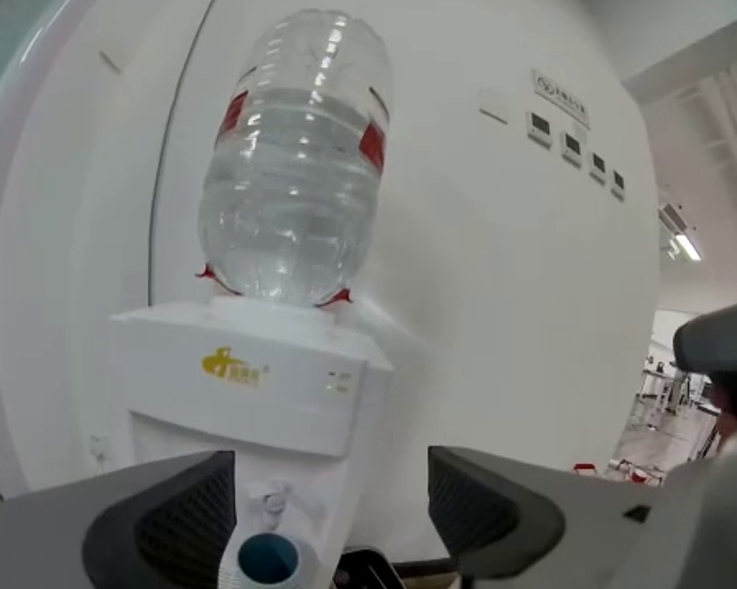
* **the tap at column 275, row 499 ↔ pixel column 254, row 334 distance:** 178 mm.
* **pixel of the dispenser:** column 237, row 397
